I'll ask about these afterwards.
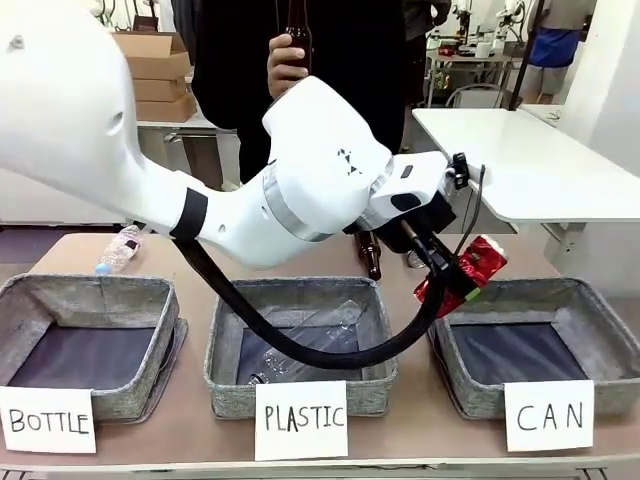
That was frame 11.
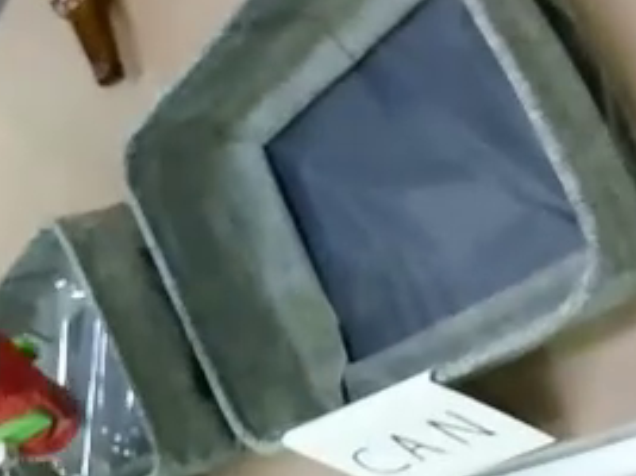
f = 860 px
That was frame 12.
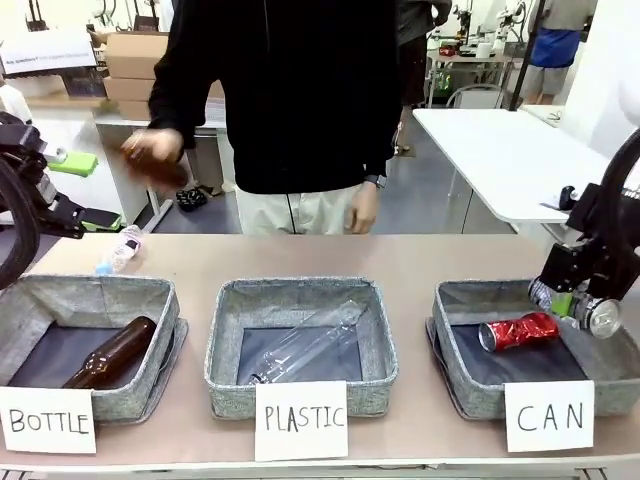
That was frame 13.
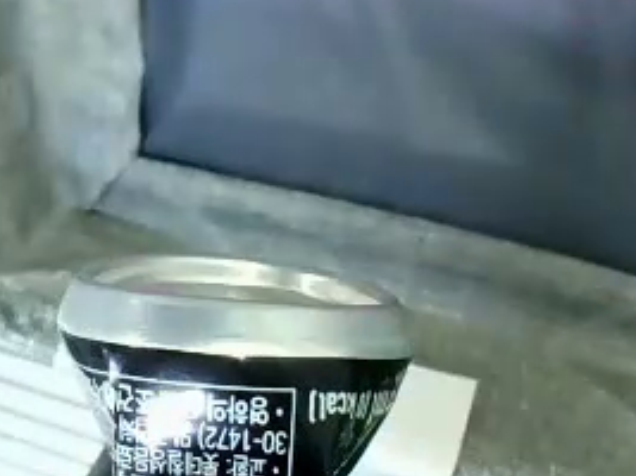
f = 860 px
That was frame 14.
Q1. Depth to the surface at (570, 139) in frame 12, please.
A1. 354 mm

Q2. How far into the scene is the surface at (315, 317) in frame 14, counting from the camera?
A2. 110 mm

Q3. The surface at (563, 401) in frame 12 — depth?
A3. 456 mm

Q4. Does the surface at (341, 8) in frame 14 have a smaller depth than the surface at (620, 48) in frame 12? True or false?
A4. true

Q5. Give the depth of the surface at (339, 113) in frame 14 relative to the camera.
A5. 284 mm

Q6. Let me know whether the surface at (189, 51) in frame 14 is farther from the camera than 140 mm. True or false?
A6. true

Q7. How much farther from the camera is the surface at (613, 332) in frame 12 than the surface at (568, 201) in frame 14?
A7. 151 mm

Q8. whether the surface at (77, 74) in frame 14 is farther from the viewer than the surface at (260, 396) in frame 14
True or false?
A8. true

